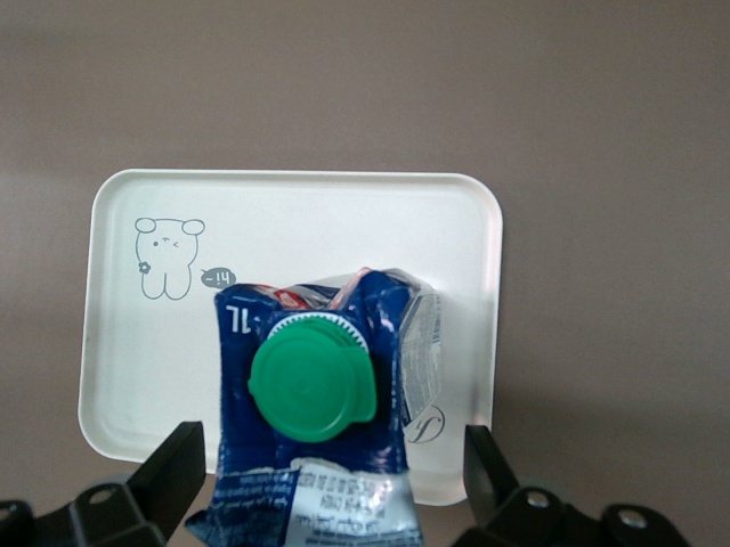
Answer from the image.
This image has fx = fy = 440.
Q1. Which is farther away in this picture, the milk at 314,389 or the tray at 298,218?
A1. Probably the tray.

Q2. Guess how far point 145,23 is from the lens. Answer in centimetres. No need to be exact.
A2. Its depth is about 36 centimetres.

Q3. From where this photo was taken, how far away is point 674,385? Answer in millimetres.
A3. 277 millimetres, roughly.

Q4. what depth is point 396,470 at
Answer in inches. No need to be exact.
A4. Roughly 4 inches from the viewpoint.

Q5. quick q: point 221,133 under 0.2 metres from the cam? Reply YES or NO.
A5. NO

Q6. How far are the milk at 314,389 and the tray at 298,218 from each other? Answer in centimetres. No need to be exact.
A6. Approximately 23 centimetres.

